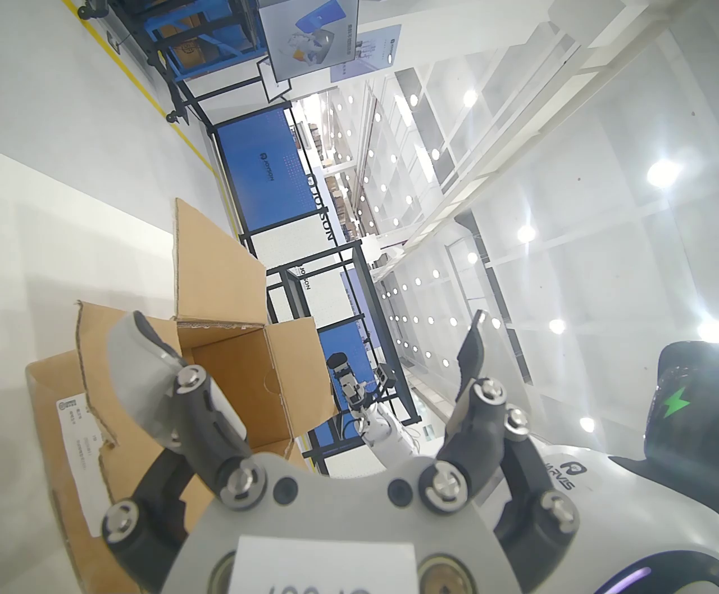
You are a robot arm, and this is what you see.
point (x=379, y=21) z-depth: 254 centimeters
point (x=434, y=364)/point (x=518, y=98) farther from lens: Point (x=434, y=364)
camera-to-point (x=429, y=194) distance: 556 centimeters
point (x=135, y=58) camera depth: 199 centimeters
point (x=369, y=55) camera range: 298 centimeters
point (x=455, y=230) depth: 579 centimeters
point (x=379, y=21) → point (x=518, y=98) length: 241 centimeters
